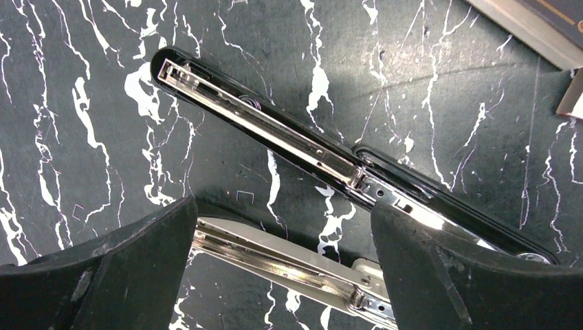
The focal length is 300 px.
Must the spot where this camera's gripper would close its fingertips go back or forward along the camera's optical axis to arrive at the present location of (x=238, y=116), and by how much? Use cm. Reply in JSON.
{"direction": "forward", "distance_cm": 3.0}

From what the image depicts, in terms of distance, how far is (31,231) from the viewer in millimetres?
262

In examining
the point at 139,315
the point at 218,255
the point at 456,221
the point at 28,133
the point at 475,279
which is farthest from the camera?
the point at 28,133

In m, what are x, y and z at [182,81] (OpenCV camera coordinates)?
(-0.061, -0.051, 0.174)

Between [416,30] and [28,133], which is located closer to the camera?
[416,30]

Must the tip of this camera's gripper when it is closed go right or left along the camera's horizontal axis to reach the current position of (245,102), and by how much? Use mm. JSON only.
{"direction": "left", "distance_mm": 22}

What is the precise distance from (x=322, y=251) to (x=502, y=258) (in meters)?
0.151

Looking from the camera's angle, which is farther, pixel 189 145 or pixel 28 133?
pixel 28 133

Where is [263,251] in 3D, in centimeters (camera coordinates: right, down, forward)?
(-1.5, 5.6, 19.9)

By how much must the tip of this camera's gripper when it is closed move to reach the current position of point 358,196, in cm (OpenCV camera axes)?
(4.5, -0.1, 2.6)

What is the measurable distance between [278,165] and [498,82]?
14.4 centimetres

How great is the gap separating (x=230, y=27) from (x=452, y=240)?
0.573ft

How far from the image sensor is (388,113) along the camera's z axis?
0.616 ft

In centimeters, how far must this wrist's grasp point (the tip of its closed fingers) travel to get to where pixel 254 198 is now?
7.1

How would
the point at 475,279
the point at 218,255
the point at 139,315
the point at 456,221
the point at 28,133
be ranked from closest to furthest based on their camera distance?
the point at 475,279, the point at 139,315, the point at 456,221, the point at 218,255, the point at 28,133

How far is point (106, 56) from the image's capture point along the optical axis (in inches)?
8.27

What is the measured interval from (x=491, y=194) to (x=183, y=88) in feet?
0.666

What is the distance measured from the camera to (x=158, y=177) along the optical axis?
0.227m

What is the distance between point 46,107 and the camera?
9.01 inches

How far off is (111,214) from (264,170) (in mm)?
138

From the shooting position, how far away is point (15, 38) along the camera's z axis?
0.219m

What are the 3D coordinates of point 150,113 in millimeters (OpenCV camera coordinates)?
(-98, -40, 215)

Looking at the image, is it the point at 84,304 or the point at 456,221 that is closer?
the point at 84,304

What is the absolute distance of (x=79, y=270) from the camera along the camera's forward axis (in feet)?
0.220

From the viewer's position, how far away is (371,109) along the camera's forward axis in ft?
0.620

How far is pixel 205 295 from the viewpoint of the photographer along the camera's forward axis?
0.247 m

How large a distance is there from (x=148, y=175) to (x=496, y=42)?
0.247 meters
